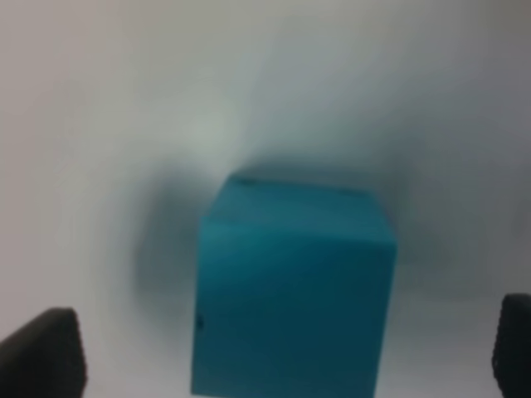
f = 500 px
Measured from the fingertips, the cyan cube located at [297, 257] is 0.03 m away.
